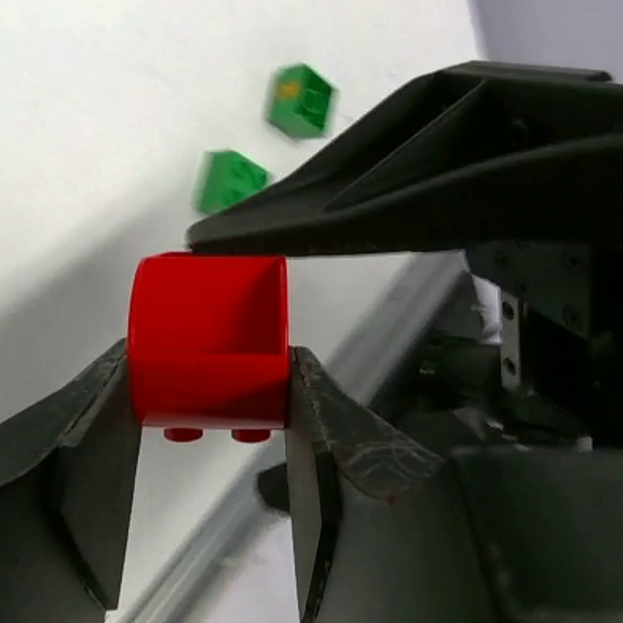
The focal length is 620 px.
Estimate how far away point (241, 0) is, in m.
0.344
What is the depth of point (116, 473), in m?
0.115
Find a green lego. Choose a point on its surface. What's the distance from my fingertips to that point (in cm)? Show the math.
Where the fingertips would meet: at (214, 355), depth ≈ 14.9 cm
Green lego: at (300, 92), depth ≈ 35.1 cm
Forward = object depth - fingertip depth = 35.1 - 14.9 = 20.2 cm
Right of the fingertips ≈ 4.1 cm
Down from the fingertips ≈ -12.5 cm
Total distance = √(forward² + right² + down²) = √(20.2² + 4.1² + (-12.5)²) = 24.1 cm
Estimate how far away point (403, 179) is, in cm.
14.1
